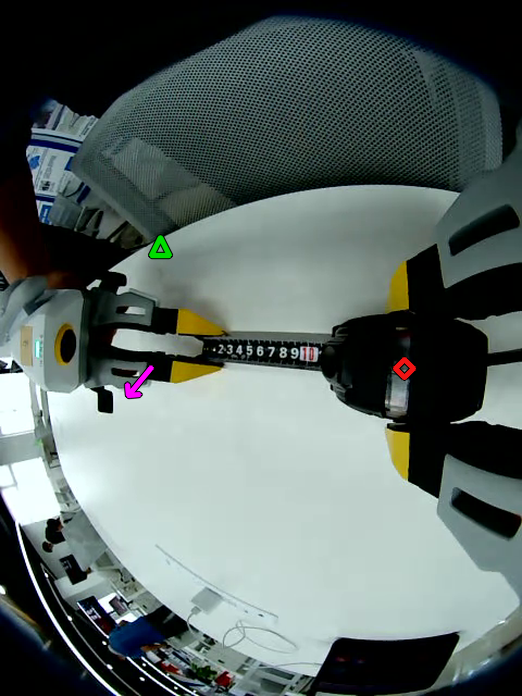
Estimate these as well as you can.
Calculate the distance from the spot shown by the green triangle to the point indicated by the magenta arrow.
The spot shown by the green triangle and the point indicated by the magenta arrow are 23 centimetres apart.

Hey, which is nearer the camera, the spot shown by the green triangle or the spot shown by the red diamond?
The nearer to the camera, of the spot shown by the green triangle and the spot shown by the red diamond, is the spot shown by the red diamond.

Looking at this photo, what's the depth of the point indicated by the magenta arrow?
Along the camera's viewing axis, the point indicated by the magenta arrow is 31 centimetres out.

